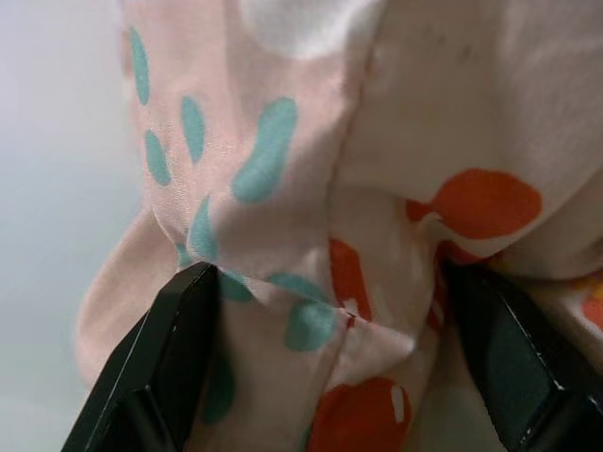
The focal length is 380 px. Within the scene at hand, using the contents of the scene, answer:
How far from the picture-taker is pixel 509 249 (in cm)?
8.2

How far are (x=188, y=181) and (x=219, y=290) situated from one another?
2.7cm

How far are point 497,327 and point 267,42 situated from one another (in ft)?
0.239

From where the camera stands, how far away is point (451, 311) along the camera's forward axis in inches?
3.88

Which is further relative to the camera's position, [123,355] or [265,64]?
[123,355]

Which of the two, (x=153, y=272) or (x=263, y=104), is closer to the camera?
(x=263, y=104)

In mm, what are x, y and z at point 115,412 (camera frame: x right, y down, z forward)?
(-32, 33, 66)

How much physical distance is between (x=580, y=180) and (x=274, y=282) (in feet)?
0.195

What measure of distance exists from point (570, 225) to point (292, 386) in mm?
68

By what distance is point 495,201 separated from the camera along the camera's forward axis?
7.1 centimetres

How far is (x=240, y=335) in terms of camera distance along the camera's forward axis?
3.54 inches

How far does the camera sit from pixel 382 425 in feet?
0.263

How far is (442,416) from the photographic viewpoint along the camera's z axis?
0.290 feet

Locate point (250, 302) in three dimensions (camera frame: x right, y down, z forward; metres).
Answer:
(-0.012, 0.019, 0.089)

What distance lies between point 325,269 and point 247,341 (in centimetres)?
3.5

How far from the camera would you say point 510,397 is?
0.282 ft

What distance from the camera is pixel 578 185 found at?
6.9 cm

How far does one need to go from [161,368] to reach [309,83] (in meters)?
0.056

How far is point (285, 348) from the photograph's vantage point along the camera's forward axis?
88 millimetres

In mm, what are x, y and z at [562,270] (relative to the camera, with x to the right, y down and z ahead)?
(51, 10, 75)

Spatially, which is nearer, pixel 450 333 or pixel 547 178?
pixel 547 178
